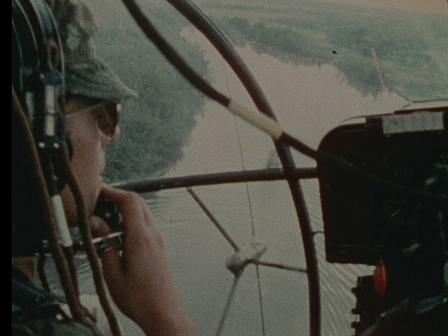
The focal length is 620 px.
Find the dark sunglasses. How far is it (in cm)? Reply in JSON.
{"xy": [103, 116], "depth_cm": 113.4}
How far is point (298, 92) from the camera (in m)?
1.112
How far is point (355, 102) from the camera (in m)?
1.114
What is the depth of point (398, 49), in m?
1.120
